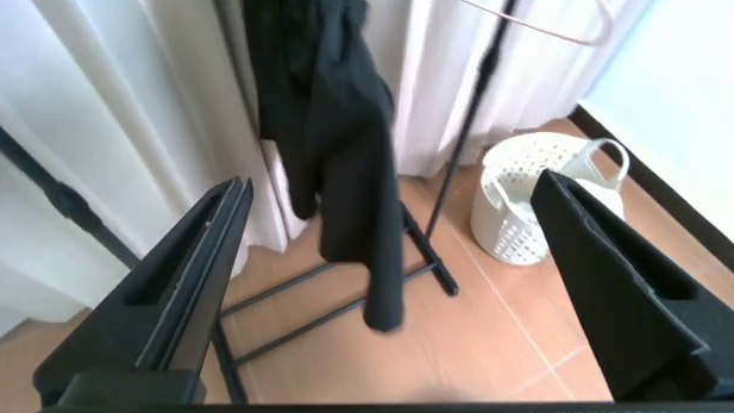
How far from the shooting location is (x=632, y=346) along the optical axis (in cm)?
14.5

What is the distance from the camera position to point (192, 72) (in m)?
0.756

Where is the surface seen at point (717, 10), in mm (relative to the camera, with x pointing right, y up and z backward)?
(1089, 610, -1208)

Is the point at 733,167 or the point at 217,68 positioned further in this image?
the point at 733,167

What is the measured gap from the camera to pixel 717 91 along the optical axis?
1.285m

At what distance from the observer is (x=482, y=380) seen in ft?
3.911

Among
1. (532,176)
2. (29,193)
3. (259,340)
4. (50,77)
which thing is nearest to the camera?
(50,77)

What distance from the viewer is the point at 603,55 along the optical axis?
1.519 meters

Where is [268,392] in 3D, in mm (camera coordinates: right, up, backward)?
(-295, -553, -1153)

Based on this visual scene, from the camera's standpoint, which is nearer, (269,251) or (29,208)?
(29,208)

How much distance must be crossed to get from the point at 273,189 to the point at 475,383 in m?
0.844

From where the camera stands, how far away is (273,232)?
4.223ft

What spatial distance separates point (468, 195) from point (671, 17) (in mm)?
910

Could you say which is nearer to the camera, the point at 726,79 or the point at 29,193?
the point at 29,193

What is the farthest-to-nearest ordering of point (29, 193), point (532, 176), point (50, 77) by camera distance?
1. point (532, 176)
2. point (29, 193)
3. point (50, 77)

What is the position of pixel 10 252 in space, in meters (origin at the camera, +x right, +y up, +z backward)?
(-0.803, -0.105, -0.859)

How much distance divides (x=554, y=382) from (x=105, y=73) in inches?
54.85

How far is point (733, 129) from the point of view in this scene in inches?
50.52

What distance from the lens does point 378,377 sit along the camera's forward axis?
1187 mm

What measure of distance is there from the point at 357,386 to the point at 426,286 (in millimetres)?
399

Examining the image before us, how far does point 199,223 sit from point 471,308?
1.258 m

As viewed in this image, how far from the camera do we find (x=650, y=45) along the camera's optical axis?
4.652 feet

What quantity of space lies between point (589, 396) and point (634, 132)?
1063 millimetres
